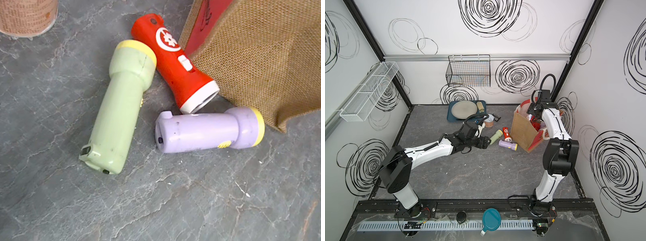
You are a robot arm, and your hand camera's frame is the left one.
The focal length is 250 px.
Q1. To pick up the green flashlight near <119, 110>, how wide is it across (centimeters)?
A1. ~3.5 cm

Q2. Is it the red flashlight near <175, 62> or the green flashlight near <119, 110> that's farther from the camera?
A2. the red flashlight

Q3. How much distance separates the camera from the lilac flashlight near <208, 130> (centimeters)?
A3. ~25.6 cm

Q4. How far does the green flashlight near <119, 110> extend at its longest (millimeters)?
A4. ~121 mm

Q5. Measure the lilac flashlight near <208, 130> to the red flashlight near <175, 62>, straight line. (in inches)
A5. ~3.1 in

